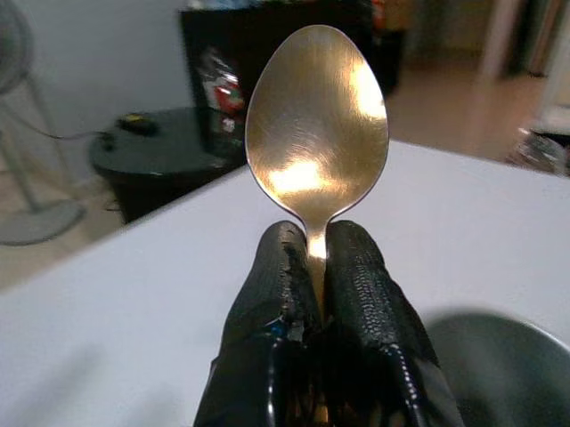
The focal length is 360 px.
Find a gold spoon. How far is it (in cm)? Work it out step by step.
Location: (316, 124)
Edges: (245, 138), (370, 190)
Span in the image = √((370 - 245)² + (190 - 138)²) = 135 px
Physical span ≈ 4.2 cm
Depth = focal length × physical span / span in the image = 360 × 4.2 / 135 = 11.2 cm
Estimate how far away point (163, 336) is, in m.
0.28
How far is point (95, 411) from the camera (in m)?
0.23
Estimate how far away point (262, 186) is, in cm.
11.2
